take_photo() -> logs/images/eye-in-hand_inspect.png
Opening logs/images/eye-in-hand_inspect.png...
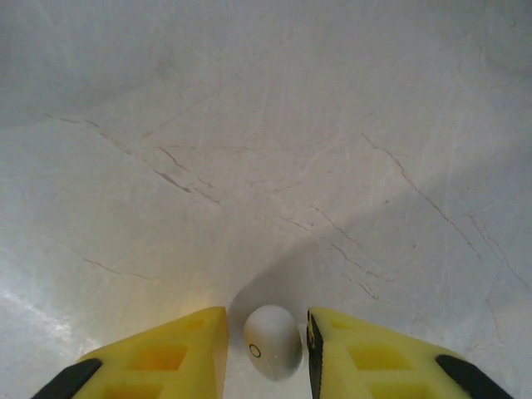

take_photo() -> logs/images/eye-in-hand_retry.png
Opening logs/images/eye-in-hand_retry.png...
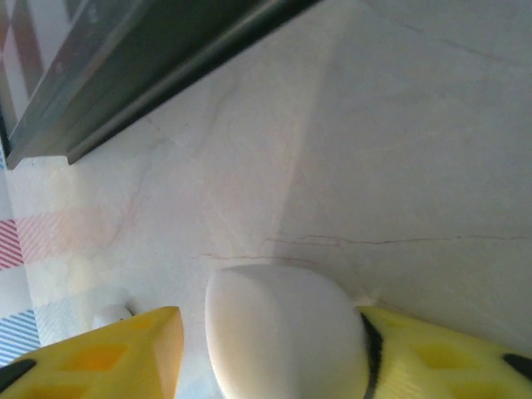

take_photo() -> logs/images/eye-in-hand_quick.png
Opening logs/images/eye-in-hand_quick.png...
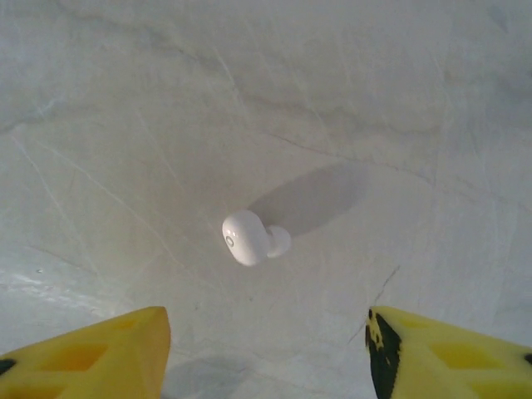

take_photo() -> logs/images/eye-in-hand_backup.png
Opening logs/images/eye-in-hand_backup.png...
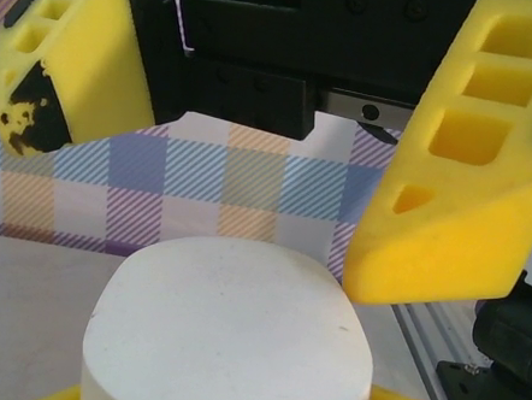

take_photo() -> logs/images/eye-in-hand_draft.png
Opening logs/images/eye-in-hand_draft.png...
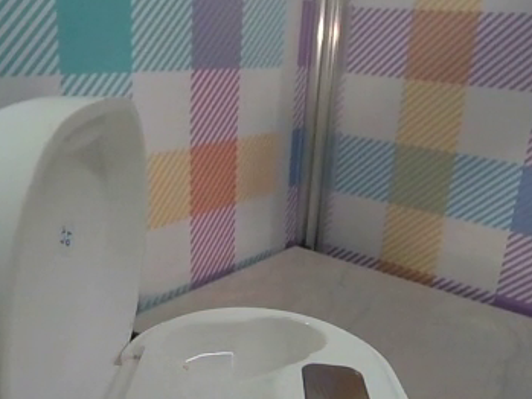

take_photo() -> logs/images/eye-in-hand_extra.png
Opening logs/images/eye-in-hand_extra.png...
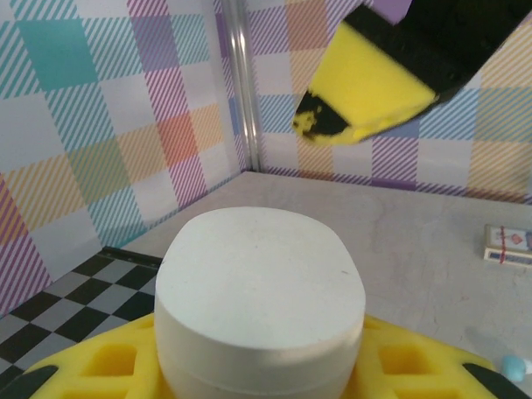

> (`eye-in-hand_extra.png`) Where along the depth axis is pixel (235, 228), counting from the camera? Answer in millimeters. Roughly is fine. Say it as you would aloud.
seventy-six millimetres
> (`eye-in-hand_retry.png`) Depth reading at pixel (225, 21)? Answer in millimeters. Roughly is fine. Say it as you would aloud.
ninety-seven millimetres
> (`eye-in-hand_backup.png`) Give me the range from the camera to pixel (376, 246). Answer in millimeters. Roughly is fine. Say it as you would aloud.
seventy-four millimetres
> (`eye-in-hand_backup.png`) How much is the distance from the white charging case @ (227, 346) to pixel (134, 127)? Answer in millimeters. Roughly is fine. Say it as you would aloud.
one hundred fourteen millimetres
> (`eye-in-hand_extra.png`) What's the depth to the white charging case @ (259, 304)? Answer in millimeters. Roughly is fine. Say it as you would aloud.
fifty-four millimetres
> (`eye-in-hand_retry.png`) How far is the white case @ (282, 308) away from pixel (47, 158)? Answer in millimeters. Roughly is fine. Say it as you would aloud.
three hundred thirty-one millimetres
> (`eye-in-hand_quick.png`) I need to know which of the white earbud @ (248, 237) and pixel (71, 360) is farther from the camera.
the white earbud @ (248, 237)
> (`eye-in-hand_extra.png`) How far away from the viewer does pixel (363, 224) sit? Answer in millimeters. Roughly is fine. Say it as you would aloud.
five hundred thirty-five millimetres
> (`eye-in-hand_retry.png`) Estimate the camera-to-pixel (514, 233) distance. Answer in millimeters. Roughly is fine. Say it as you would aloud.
sixty-six millimetres
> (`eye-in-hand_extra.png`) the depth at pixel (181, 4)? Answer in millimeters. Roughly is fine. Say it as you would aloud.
six hundred forty millimetres
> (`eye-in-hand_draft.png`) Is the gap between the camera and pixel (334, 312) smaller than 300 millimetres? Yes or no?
no
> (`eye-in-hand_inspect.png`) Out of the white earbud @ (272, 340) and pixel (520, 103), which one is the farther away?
pixel (520, 103)
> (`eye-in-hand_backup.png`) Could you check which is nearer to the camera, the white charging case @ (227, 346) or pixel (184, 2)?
the white charging case @ (227, 346)
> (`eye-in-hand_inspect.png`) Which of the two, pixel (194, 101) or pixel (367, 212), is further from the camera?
pixel (367, 212)
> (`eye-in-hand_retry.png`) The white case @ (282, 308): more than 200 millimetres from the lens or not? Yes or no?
no
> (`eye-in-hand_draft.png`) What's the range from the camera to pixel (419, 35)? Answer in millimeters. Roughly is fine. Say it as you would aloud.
eight hundred sixteen millimetres
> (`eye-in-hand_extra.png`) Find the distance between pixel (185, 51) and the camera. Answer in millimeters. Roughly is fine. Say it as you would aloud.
six hundred sixty-two millimetres
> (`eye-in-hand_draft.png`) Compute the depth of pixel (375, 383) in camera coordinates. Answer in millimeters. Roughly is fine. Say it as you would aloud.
seventy-nine millimetres
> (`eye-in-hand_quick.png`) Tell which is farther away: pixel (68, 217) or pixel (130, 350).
pixel (68, 217)
